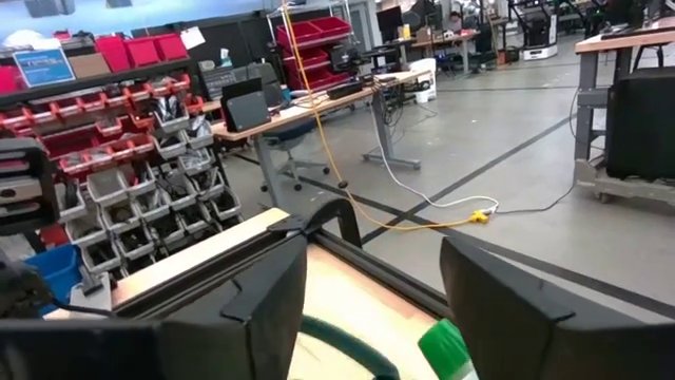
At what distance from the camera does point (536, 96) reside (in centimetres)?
412.9

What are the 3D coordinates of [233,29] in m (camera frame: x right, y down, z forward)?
(-1.408, -2.169, 4.508)

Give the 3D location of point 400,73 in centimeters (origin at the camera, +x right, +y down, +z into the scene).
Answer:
(51.7, -99.5, 285.6)

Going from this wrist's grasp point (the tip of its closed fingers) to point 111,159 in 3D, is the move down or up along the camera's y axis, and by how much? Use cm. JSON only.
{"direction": "up", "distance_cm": 18.0}

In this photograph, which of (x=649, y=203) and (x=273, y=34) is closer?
(x=649, y=203)

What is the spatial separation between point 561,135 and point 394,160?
143.4cm

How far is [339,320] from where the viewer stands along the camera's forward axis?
1.244 feet

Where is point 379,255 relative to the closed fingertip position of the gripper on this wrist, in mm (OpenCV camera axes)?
(215, 343, 1800)

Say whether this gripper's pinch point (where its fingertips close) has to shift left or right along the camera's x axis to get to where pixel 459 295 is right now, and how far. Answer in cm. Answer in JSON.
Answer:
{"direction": "right", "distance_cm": 2.2}

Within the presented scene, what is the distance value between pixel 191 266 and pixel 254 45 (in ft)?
15.64

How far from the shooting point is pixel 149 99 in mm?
1778

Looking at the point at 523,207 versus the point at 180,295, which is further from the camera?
the point at 523,207

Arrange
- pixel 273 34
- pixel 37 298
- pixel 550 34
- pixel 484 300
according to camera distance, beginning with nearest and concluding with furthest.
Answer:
pixel 484 300
pixel 37 298
pixel 273 34
pixel 550 34

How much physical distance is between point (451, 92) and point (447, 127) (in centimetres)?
179.1

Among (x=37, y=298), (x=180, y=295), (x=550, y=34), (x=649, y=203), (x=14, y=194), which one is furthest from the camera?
(x=550, y=34)

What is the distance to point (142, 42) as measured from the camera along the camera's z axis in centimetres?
172.4

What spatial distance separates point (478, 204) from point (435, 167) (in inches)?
29.73

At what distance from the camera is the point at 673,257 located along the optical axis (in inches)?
56.88

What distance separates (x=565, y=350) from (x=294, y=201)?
284.5cm

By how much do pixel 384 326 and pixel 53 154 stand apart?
6.441 feet

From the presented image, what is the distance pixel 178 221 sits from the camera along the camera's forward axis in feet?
6.46

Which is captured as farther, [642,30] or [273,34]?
[273,34]

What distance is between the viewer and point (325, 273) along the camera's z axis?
1.508 feet

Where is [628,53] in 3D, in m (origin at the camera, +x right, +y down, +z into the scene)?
(1.665, -0.796, 1.935)

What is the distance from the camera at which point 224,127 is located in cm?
212.2

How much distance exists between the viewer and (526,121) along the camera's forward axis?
3372 mm

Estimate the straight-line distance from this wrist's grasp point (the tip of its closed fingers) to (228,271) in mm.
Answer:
427
